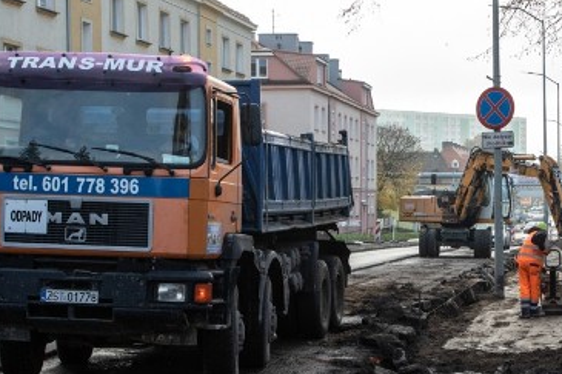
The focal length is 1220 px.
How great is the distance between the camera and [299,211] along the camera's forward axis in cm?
1385

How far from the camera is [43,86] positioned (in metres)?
10.6

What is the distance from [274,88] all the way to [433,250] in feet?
143

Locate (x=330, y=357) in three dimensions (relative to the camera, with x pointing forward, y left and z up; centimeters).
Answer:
(1301, -52, -182)

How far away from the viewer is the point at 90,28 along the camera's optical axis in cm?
4380

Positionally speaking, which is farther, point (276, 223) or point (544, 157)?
point (544, 157)

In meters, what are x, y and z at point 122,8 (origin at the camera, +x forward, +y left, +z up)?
(47.00, 5.85, 6.65)

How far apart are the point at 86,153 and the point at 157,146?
57 centimetres

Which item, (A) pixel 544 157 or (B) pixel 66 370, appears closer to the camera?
(B) pixel 66 370

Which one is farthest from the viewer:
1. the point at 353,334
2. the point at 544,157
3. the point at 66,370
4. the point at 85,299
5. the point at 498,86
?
the point at 544,157

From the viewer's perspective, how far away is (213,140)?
10569mm

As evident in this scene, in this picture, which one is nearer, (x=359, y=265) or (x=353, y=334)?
(x=353, y=334)

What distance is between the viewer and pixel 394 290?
71.3 feet

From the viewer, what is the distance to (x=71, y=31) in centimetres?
4178

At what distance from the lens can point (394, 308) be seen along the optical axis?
17771 mm

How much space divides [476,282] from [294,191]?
11.5 m

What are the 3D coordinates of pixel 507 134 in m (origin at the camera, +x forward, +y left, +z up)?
(22.16, -4.13, 0.97)

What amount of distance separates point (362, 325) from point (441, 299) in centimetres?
418

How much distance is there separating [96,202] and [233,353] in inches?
74.0

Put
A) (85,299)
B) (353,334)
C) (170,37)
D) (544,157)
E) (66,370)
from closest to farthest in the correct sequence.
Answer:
1. (85,299)
2. (66,370)
3. (353,334)
4. (544,157)
5. (170,37)

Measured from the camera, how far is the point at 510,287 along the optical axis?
86.7 ft

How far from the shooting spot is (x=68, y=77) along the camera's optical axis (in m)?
10.6

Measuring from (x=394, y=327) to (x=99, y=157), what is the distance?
6686mm
